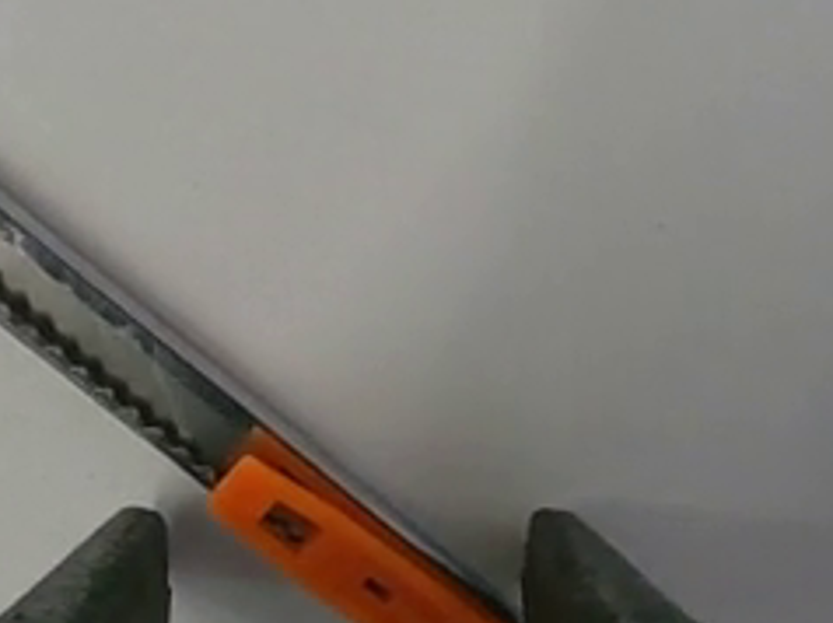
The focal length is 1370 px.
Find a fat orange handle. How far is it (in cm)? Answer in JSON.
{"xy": [271, 502], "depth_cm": 14.4}
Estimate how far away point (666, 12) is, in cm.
13.1
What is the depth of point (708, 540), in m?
0.15
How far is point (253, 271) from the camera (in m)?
0.14
